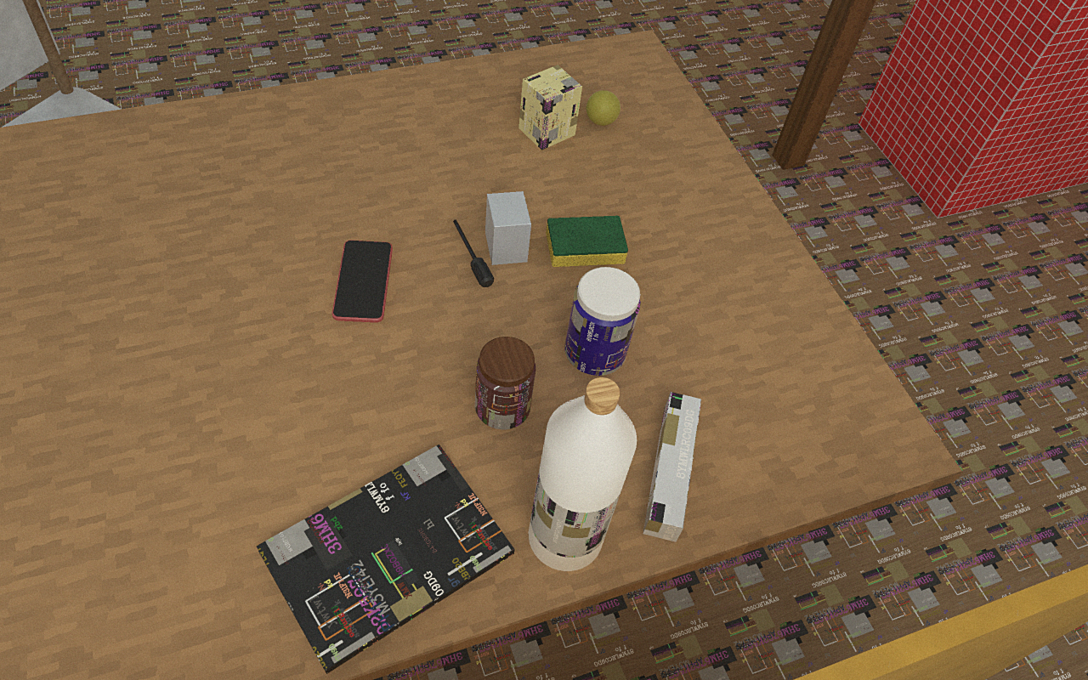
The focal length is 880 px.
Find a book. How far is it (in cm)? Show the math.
Location: (383, 555)
Edges: (290, 610), (481, 503)
Span in the image = √((481 − 290)² + (610 − 503)²) = 219 px
True span ≈ 23.7 cm
Depth = focal length × true span ÷ span in the image = 880 × 23.7 ÷ 219 = 95.2 cm
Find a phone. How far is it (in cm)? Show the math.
Location: (363, 281)
Edges: (338, 278), (387, 284)
Span in the image = √((387 − 338)² + (284 − 278)²) = 49 px
True span ≈ 6.8 cm
Depth = focal length × true span ÷ span in the image = 880 × 6.8 ÷ 49 = 122.1 cm
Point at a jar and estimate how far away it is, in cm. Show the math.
Location: (504, 382)
Edges: (476, 381), (533, 384)
Span in the image = √((533 − 476)² + (384 − 381)²) = 57 px
True span ≈ 6.7 cm
Depth = focal length × true span ÷ span in the image = 880 × 6.7 ÷ 57 = 103.4 cm
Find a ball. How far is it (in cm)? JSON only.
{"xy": [603, 108], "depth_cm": 142.6}
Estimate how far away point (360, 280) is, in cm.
121.9
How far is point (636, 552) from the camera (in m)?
1.02
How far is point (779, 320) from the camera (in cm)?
125.3
